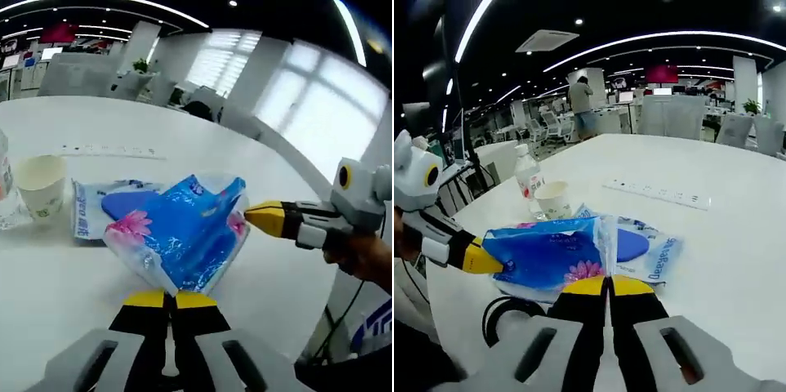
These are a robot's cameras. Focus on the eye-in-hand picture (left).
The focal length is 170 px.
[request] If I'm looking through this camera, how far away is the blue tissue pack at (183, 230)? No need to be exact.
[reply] 13 cm
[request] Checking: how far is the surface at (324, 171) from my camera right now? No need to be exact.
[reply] 164 cm
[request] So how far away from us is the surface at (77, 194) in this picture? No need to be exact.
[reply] 23 cm
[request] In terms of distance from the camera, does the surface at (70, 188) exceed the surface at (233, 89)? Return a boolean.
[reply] False
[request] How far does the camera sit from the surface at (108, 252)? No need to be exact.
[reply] 21 cm
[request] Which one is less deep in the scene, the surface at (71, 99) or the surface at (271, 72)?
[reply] The surface at (71, 99)
